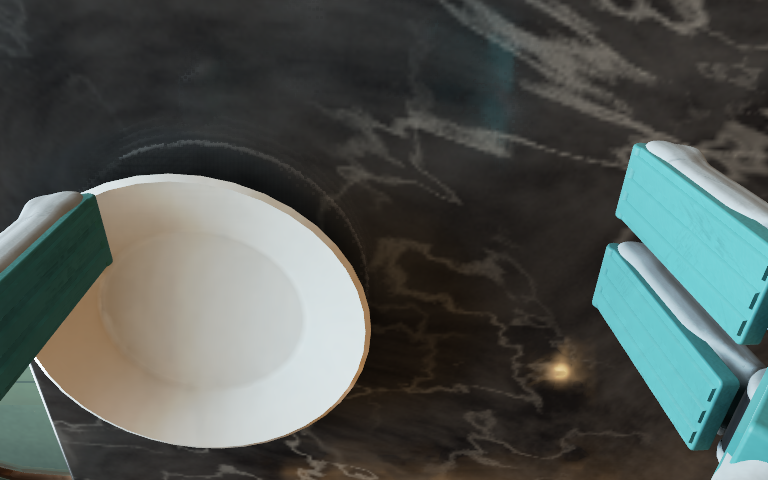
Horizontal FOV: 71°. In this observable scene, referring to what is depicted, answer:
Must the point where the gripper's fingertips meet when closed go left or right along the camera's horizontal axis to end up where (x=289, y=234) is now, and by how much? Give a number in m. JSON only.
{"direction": "left", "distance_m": 0.025}

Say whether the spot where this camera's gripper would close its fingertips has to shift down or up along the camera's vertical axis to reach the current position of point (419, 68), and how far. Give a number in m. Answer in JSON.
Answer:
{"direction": "up", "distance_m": 0.048}

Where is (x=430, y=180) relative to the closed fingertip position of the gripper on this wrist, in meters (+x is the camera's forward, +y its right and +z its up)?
(0.051, 0.021, 0.017)

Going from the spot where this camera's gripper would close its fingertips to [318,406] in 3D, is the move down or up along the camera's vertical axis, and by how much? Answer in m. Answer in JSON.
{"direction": "down", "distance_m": 0.068}

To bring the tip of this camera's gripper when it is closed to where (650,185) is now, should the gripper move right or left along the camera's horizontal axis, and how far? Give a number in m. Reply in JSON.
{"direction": "right", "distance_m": 0.062}

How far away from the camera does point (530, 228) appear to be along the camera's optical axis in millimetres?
192

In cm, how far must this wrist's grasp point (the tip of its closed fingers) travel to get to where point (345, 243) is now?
6.2

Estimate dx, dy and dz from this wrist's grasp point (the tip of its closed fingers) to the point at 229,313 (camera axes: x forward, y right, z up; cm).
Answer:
(6.7, -5.1, -3.0)

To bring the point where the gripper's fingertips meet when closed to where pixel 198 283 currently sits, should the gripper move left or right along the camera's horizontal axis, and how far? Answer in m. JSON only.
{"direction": "left", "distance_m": 0.060}

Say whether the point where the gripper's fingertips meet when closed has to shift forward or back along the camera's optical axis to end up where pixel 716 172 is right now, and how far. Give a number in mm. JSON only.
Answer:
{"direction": "back", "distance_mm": 23}

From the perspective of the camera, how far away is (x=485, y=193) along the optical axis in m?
0.18

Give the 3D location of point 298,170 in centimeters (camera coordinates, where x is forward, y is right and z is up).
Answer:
(17.7, -2.8, 2.3)

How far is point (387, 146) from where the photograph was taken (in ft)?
0.57

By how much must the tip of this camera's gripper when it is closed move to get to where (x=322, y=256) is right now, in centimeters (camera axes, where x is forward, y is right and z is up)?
(4.7, -1.5, -0.8)

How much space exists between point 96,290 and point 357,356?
0.308 ft

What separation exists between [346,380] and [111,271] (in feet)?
0.30

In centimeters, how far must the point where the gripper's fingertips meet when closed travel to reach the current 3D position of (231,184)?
5.3

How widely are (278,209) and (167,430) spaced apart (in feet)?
0.36

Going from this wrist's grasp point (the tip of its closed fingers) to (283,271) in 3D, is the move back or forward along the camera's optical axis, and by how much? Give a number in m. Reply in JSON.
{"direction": "forward", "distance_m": 0.059}

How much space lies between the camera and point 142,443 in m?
0.24
